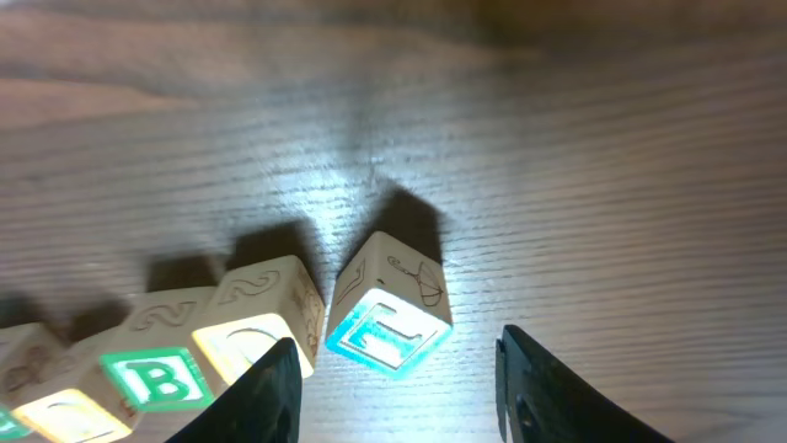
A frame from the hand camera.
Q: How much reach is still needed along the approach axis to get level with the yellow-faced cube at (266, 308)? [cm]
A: 2.8
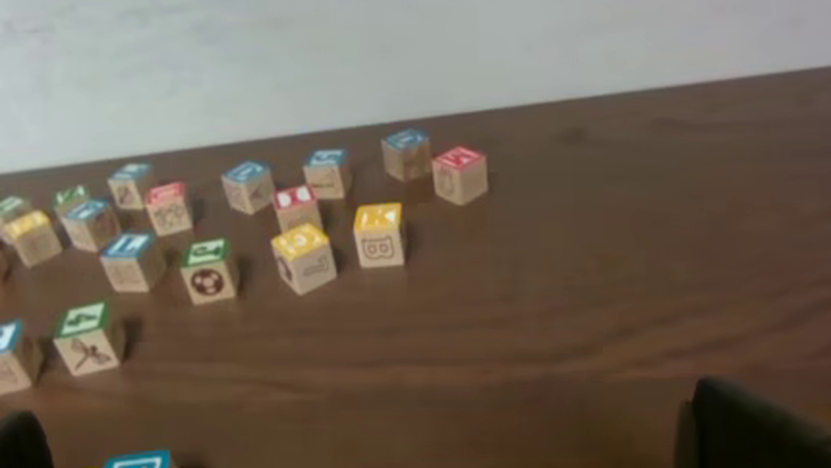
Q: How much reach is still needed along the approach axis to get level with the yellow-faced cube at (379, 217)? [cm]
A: 30.7
